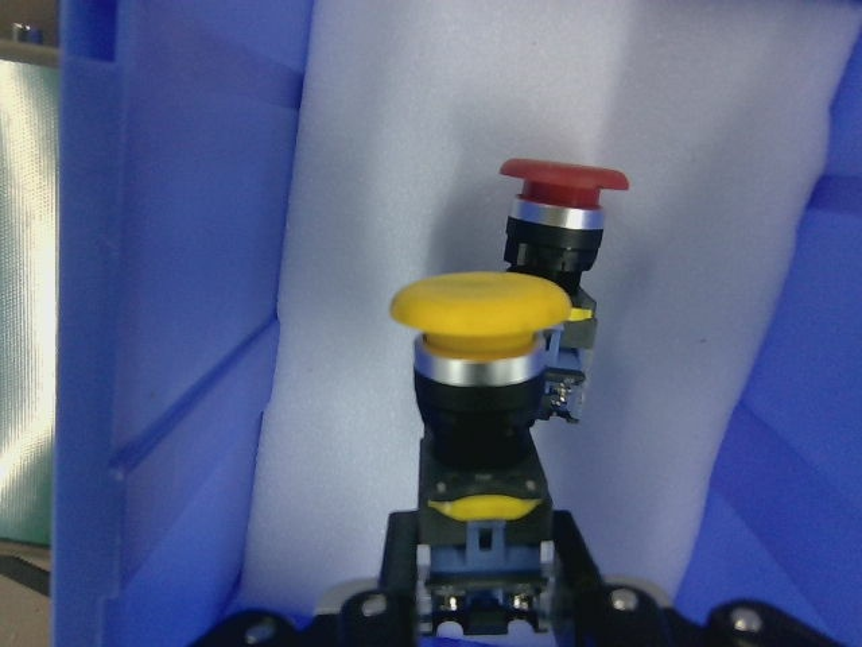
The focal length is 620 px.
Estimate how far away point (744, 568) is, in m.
0.229
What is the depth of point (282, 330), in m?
0.241
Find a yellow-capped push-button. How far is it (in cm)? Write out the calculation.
Position in the image: (486, 316)
Edges: (392, 315), (569, 315)
Apparent size = 569 - 392 = 177 px
Physical size ~ 4.1 cm
Depth = focal length * physical size / apparent size = 620 * 4.1 / 177 = 14.4 cm
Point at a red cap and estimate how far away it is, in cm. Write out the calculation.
Position in the image: (552, 182)
Edges: (561, 205), (565, 165)
Apparent size = sqrt((565 - 561)**2 + (205 - 165)**2) = 40 px
Physical size ~ 1.2 cm
Depth = focal length * physical size / apparent size = 620 * 1.2 / 40 = 18.6 cm
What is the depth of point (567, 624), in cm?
11.1
